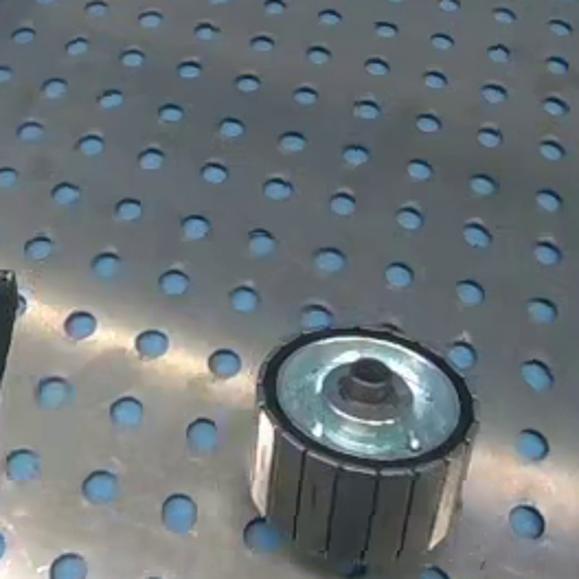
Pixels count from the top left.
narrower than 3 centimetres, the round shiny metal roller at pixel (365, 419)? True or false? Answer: false
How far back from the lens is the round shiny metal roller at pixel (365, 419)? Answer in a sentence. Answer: I'd estimate 18.2 centimetres.
